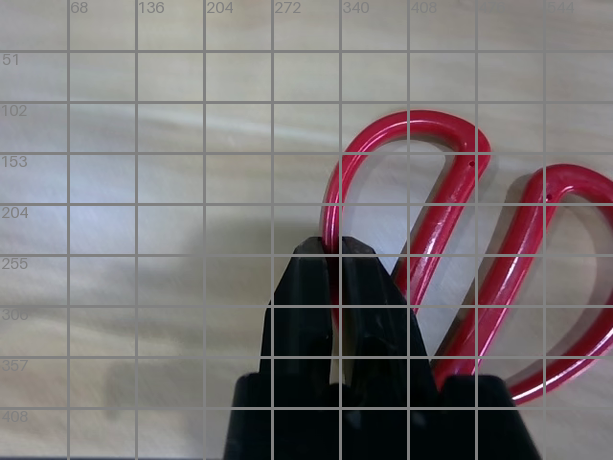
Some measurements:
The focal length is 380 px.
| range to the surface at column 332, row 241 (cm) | 12 |
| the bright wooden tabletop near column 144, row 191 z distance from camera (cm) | 13 |
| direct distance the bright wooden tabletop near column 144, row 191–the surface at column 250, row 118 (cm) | 4 |
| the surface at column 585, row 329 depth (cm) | 11 |
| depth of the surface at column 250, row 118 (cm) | 13 |
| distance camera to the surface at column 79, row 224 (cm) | 13 |
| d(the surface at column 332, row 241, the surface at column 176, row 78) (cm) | 8 |
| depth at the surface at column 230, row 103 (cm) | 13 |
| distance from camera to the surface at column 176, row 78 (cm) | 13 |
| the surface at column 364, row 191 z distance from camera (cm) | 12 |
